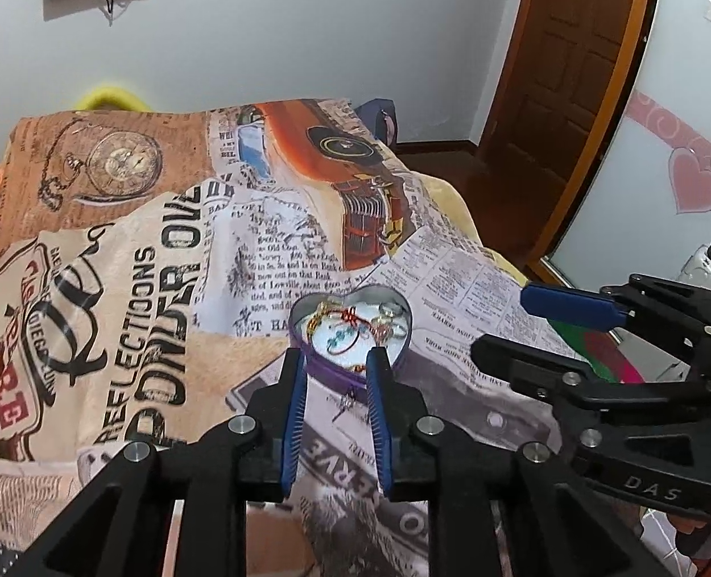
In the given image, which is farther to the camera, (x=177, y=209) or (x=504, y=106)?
(x=504, y=106)

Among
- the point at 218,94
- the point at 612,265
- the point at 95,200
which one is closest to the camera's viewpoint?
the point at 95,200

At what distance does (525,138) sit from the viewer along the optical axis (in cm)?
171.8

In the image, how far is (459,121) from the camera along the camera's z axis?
1957 millimetres

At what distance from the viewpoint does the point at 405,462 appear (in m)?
0.072

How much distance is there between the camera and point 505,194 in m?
1.861

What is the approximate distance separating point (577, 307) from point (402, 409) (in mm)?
115

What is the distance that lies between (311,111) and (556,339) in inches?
25.57

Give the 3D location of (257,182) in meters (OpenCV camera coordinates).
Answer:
(-0.150, -0.163, 0.507)

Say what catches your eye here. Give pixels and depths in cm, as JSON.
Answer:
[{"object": "wooden door", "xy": [582, 36], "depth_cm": 113.4}]

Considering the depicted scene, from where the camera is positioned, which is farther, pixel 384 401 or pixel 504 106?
pixel 504 106

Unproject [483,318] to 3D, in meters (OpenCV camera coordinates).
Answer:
(0.126, 0.030, 0.329)

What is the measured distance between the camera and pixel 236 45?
1035 millimetres

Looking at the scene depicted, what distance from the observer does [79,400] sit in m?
0.190

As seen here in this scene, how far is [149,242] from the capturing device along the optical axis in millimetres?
301

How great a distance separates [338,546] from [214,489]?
15.0 cm

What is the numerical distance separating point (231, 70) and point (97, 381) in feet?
4.342

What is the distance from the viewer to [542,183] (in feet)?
5.642
